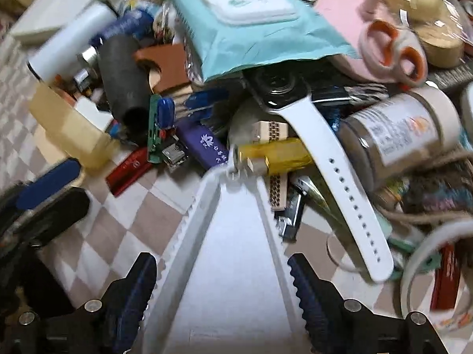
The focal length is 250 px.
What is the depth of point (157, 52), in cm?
17.8
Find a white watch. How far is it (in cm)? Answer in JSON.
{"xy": [330, 160], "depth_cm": 14.2}
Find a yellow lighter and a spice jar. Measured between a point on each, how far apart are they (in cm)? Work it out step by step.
Yellow lighter: pixel (275, 158), depth ~ 14.5 cm
Spice jar: pixel (402, 124), depth ~ 11.0 cm
Offset across the image ~ 7.5 cm
Depth offset = 14.5 - 11.0 = 3.5 cm
Distance = sqrt(offset across the image**2 + depth offset**2) = sqrt(7.5**2 + 3.5**2) = 8.3 cm
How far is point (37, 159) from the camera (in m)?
0.248
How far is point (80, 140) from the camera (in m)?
0.201
